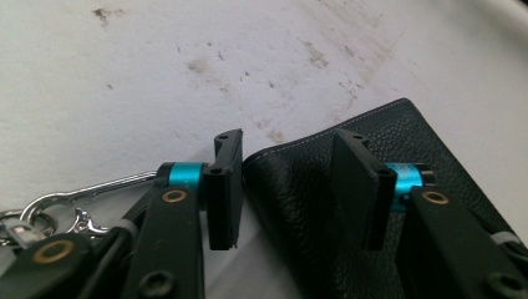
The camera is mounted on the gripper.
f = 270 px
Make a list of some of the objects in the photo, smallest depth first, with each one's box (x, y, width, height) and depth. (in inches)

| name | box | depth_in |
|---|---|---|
| silver metal carabiner | [20, 172, 136, 56] | 3.1 |
| black leather wallet | [243, 98, 269, 201] | 4.4 |

